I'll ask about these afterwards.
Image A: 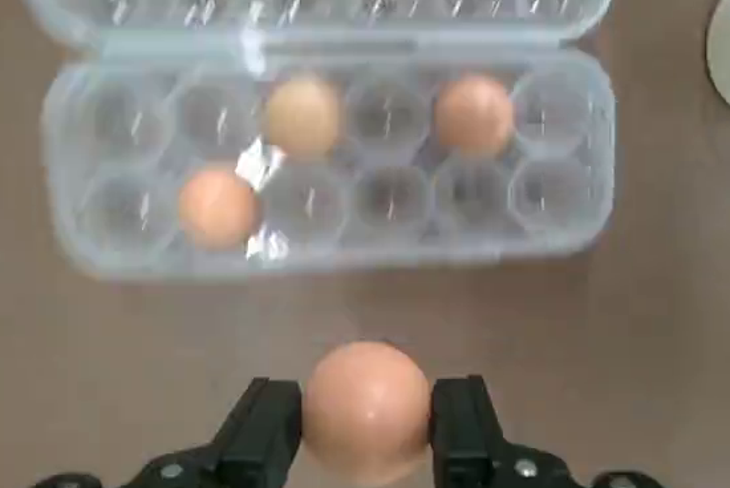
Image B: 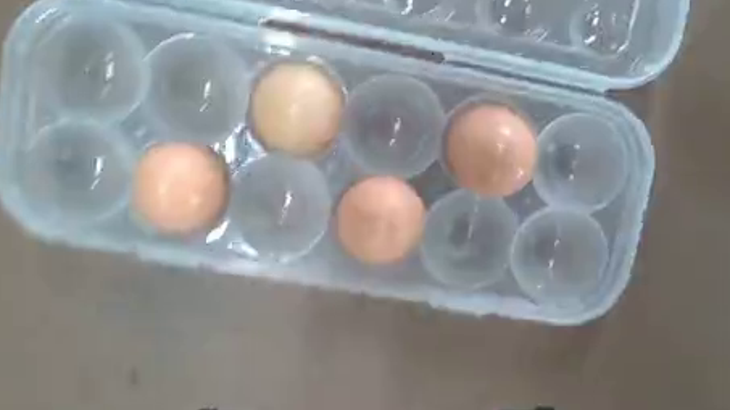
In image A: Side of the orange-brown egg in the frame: left.
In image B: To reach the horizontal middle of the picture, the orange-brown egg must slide right.
